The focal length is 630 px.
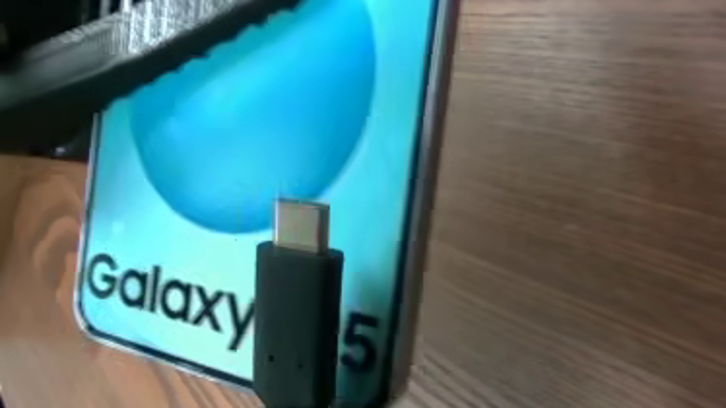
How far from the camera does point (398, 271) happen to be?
0.091m

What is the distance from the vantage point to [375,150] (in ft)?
0.307

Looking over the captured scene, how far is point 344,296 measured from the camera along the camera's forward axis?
0.095 metres

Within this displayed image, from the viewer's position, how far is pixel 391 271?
0.299 ft

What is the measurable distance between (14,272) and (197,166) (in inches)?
25.01

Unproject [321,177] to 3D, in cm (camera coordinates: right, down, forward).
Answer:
(-0.7, -0.4, 9.8)

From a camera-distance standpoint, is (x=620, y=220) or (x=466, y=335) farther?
(x=466, y=335)

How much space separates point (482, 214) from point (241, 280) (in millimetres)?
145

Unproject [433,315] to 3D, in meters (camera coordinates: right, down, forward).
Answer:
(0.026, 0.042, 0.239)

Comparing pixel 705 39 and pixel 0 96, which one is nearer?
pixel 0 96

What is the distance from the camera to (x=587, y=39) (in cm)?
21.9

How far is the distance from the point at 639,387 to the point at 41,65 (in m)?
0.173

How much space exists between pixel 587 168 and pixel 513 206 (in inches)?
1.10

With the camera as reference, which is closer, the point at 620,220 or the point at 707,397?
the point at 707,397

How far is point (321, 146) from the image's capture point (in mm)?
98

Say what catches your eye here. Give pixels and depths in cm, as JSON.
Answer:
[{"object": "screen", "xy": [263, 123], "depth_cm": 10.3}]

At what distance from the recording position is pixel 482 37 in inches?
9.86

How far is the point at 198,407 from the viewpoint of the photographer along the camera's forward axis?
1.110 feet
